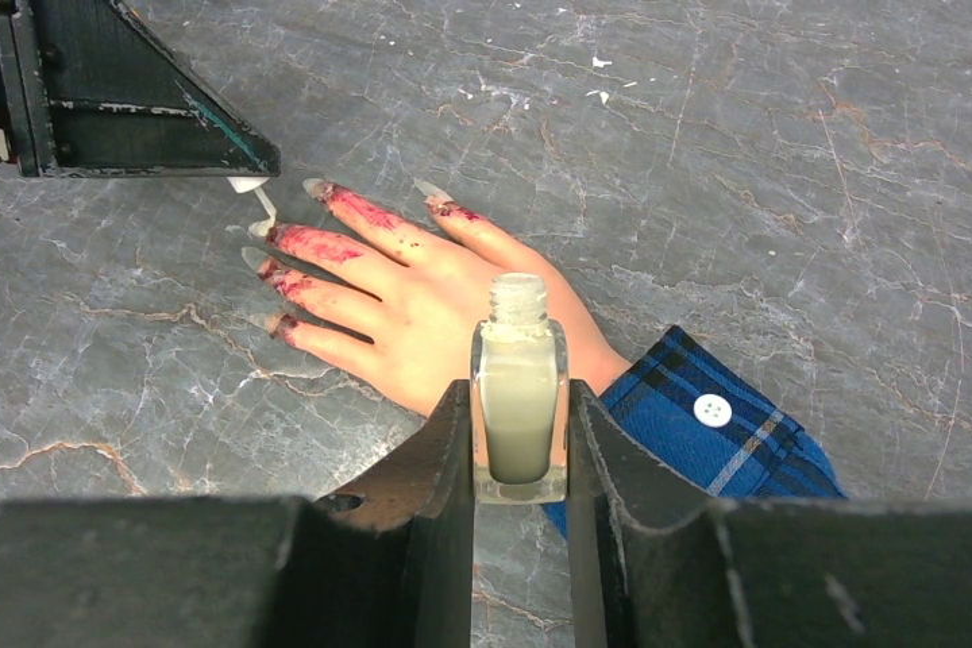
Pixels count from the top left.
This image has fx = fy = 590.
Q1. If this photo were turned upside down, which would then appear higher in it: the bottle at x=519, y=358 or the small white cap at x=245, y=185? Answer in JSON.
A1. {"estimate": "the bottle"}

Q2. To slide the small white cap at x=245, y=185 away from the bottle at x=519, y=358, which way should I push it, right or left, from the camera's view? Answer in JSON.
A2. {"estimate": "left"}

Q3. When pixel columns are numbered from the right, which object has the smaller column index, the small white cap at x=245, y=185 or the bottle at x=519, y=358? Answer in JSON.
A3. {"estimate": "the bottle"}

Q4. Would a camera move just long enough to touch the bottle at x=519, y=358 be too short to touch the small white cap at x=245, y=185? Answer in JSON.
A4. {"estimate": "yes"}

Q5. Using screen coordinates where y increases downward, is the dy needed to move a cursor from the bottle at x=519, y=358 to the small white cap at x=245, y=185 positive or negative? Answer in JSON.
A5. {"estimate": "negative"}

Q6. If the small white cap at x=245, y=185 and the bottle at x=519, y=358 were lined up directly in front of the lens without changing how far each is from it, which would stay fully visible, the small white cap at x=245, y=185 or the bottle at x=519, y=358? Answer in JSON.
A6. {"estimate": "the bottle"}

